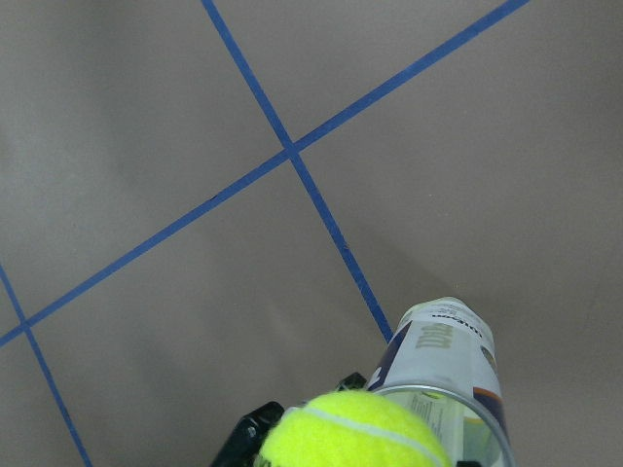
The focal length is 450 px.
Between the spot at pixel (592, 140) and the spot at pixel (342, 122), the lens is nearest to the spot at pixel (592, 140).
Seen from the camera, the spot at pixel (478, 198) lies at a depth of 369 mm.
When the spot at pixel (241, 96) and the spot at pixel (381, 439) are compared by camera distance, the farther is the spot at pixel (241, 96).
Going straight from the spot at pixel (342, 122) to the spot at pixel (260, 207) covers 112 mm.
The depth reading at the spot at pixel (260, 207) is 433 mm.
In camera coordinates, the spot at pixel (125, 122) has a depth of 474 mm.
